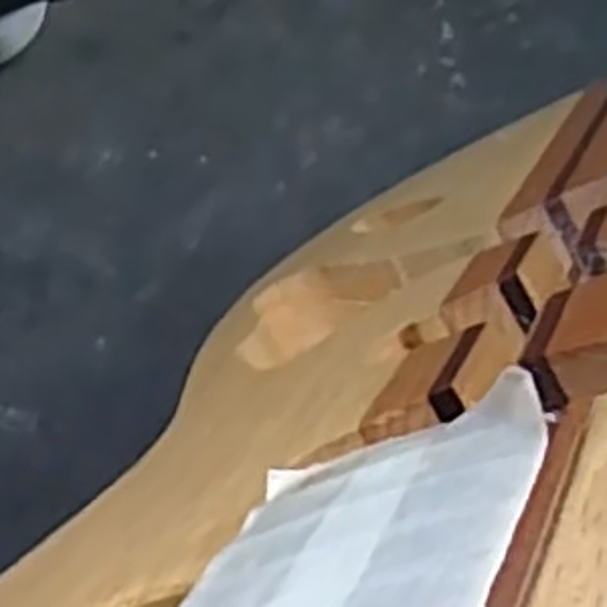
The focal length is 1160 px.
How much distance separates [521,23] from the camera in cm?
54.2

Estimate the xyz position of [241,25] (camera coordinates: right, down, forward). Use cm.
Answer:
(-2.8, -12.8, 53.4)

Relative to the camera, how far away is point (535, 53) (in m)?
0.539

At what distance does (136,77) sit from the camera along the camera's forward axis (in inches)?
20.88

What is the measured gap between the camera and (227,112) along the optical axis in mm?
527

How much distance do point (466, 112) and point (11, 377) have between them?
0.236 meters

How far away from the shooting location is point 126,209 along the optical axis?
20.49 inches

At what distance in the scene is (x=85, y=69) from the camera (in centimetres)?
53.2

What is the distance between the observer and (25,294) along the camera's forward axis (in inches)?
20.18

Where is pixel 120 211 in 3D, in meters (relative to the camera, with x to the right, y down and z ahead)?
(-0.082, -0.041, 0.520)

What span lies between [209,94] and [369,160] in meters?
0.079

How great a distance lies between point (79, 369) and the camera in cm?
50.5

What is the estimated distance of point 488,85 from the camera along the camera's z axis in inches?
21.05

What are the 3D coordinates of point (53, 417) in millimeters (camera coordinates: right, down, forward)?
(-108, 49, 501)
